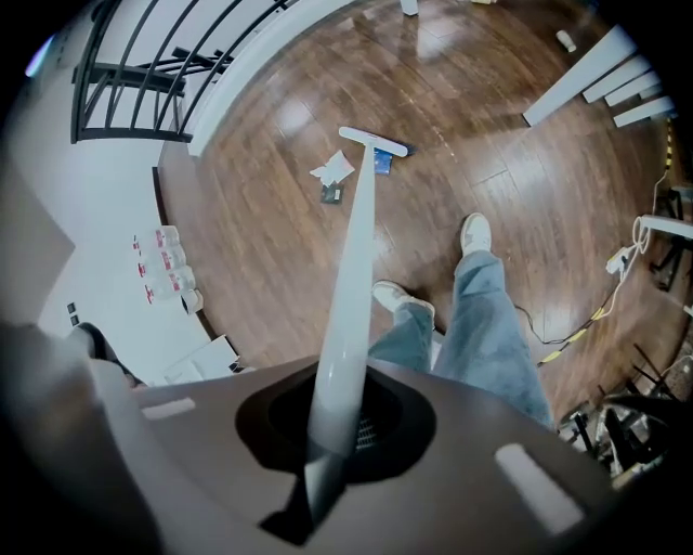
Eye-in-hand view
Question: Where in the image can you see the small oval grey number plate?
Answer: I can't answer that: there isn't a small oval grey number plate in the photo.

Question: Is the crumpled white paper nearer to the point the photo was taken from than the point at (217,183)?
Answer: yep

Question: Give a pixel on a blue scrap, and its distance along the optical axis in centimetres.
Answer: (384,163), 50.2 cm

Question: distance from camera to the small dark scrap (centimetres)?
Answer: 62.2 cm

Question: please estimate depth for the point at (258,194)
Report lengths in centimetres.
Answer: 76.1 cm

